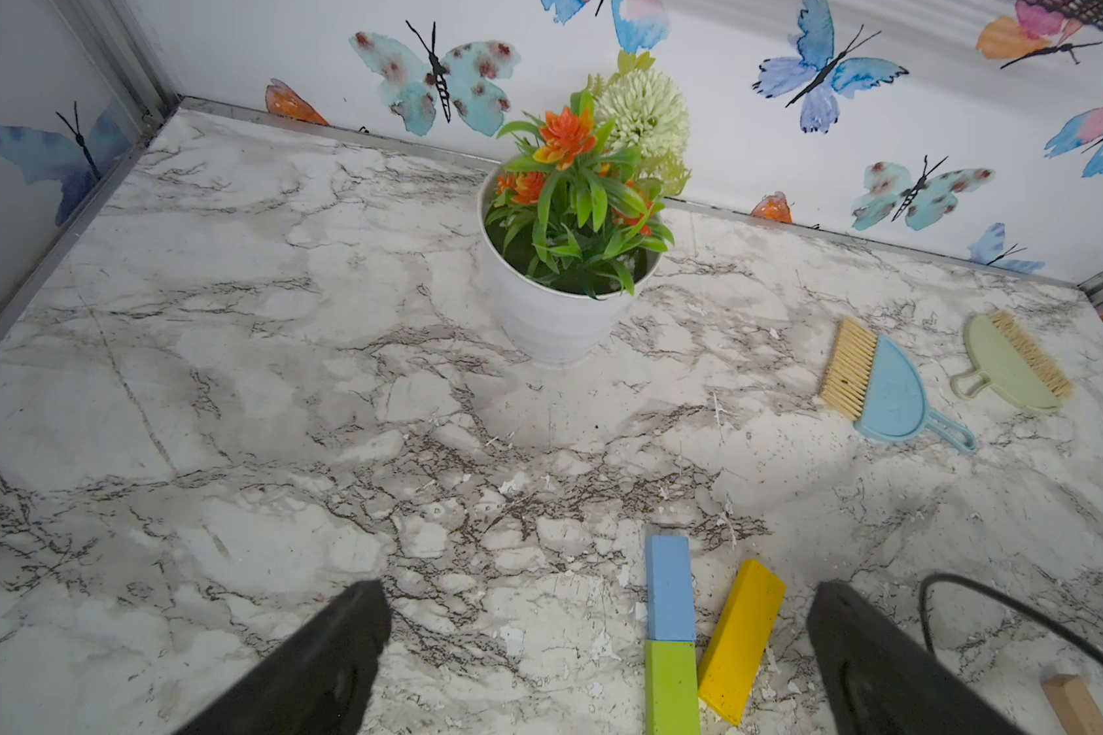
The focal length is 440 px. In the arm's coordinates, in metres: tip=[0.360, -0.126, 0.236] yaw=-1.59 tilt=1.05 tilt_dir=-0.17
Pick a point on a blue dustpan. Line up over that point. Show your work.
Blue dustpan: at (899, 412)
Spot straight below the gripper: (510, 631)
Gap right in the picture ≈ 0.355 m
Gap up in the picture ≈ 0.170 m
Picture right, in the arm's axes = (cos(yaw), sin(yaw)) = (cos(-1.59), sin(-1.59)) = (-0.019, -1.000)
Picture up, in the arm's axes = (-sin(yaw), cos(yaw)) = (1.000, -0.019)
Move = gap right × picture right + gap up × picture up = 0.355 × (-0.019, -1.000) + 0.170 × (1.000, -0.019) = (0.163, -0.358) m
New position = tip + move = (0.360, -0.126) + (0.163, -0.358) = (0.523, -0.484) m
Length of the move = √(0.163² + (-0.358)²) = 0.393 m
Lined up to begin with (within 0.02 m)? 0.393 ≥ 0.02, so no
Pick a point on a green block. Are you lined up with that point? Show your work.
Green block: at (673, 709)
Spot straight below the gripper: (510, 631)
Gap right in the picture ≈ 0.100 m
Gap up in the picture ≈ -0.038 m
Picture right, in the arm's axes = (cos(yaw), sin(yaw)) = (cos(-1.59), sin(-1.59)) = (-0.019, -1.000)
Picture up, in the arm's axes = (-sin(yaw), cos(yaw)) = (1.000, -0.019)
Move = gap right × picture right + gap up × picture up = 0.100 × (-0.019, -1.000) + (-0.038) × (1.000, -0.019) = (-0.040, -0.099) m
New position = tip + move = (0.360, -0.126) + (-0.040, -0.099) = (0.320, -0.225) m
Length of the move = √((-0.040)² + (-0.099)²) = 0.107 m
Lined up (within 0.02 m)? 0.107 ≥ 0.02, so no
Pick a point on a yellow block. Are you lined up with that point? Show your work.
Yellow block: at (742, 632)
Spot straight below the gripper: (510, 631)
Gap right in the picture ≈ 0.152 m
Gap up in the picture ≈ -0.001 m
Picture right, in the arm's axes = (cos(yaw), sin(yaw)) = (cos(-1.59), sin(-1.59)) = (-0.019, -1.000)
Picture up, in the arm's axes = (-sin(yaw), cos(yaw)) = (1.000, -0.019)
Move = gap right × picture right + gap up × picture up = 0.152 × (-0.019, -1.000) + (-0.001) × (1.000, -0.019) = (-0.004, -0.152) m
New position = tip + move = (0.360, -0.126) + (-0.004, -0.152) = (0.356, -0.278) m
Length of the move = √((-0.004)² + (-0.152)²) = 0.152 m
Lined up (within 0.02 m)? 0.152 ≥ 0.02, so no
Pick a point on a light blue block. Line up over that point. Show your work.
Light blue block: at (668, 562)
Spot straight below the gripper: (510, 631)
Gap right in the picture ≈ 0.103 m
Gap up in the picture ≈ 0.038 m
Picture right, in the arm's axes = (cos(yaw), sin(yaw)) = (cos(-1.59), sin(-1.59)) = (-0.019, -1.000)
Picture up, in the arm's axes = (-sin(yaw), cos(yaw)) = (1.000, -0.019)
Move = gap right × picture right + gap up × picture up = 0.103 × (-0.019, -1.000) + 0.038 × (1.000, -0.019) = (0.036, -0.104) m
New position = tip + move = (0.360, -0.126) + (0.036, -0.104) = (0.396, -0.230) m
Length of the move = √(0.036² + (-0.104)²) = 0.110 m
Lined up to begin with (within 0.02 m)? 0.110 ≥ 0.02, so no
